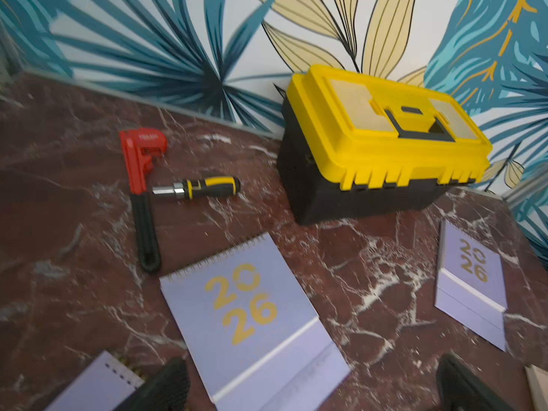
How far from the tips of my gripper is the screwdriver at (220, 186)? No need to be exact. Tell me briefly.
I estimate 13 inches.
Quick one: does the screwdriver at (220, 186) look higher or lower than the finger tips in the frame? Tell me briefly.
In the frame, the screwdriver at (220, 186) appears higher than the finger tips.
